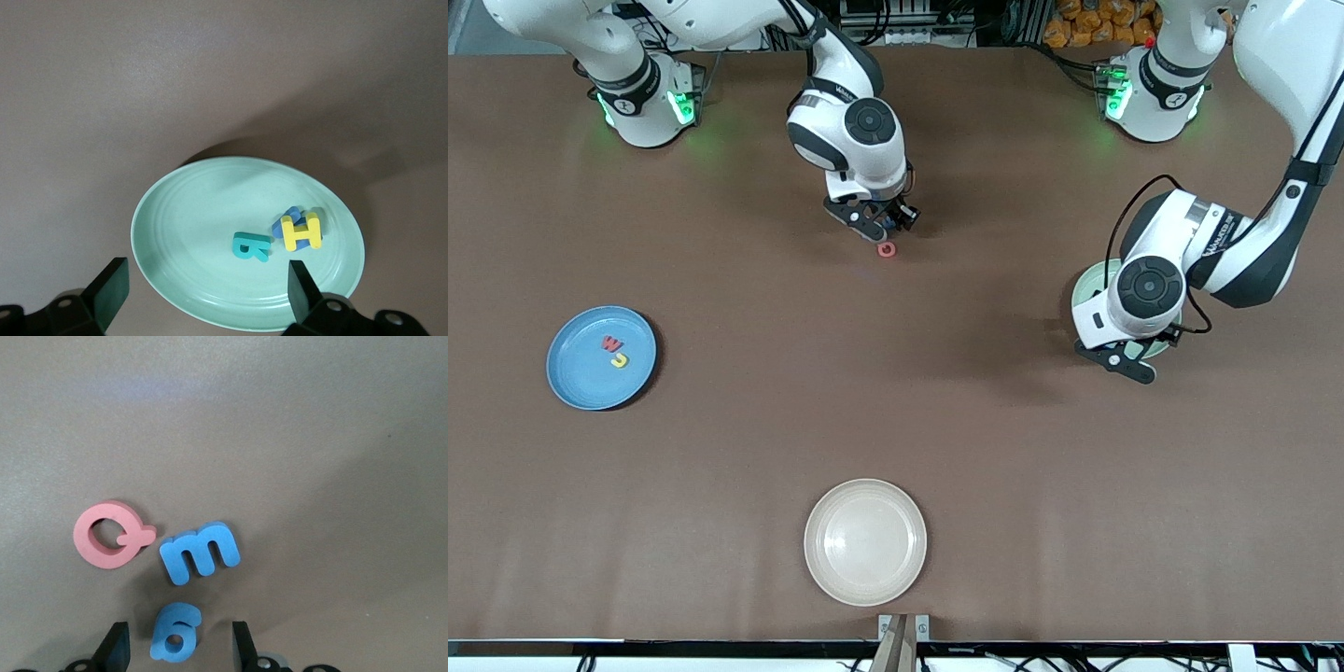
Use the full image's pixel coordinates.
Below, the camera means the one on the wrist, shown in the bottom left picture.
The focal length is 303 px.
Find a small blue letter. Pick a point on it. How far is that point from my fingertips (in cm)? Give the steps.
Where the fingertips would meet: pixel (180, 634), depth ≈ 16.4 cm
Small blue letter: pixel (175, 632), depth ≈ 16.1 cm
Forward = object depth − fingertip depth = 16.1 − 16.4 = -0.3 cm
Right of the fingertips ≈ -0.2 cm
Down from the fingertips ≈ -0.2 cm
Total distance = √(forward² + right² + down²) = √((-0.3)² + (-0.2)² + (-0.2)²) = 0.4 cm
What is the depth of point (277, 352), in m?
0.135
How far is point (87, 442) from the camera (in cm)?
14.1
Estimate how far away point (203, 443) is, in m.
0.144
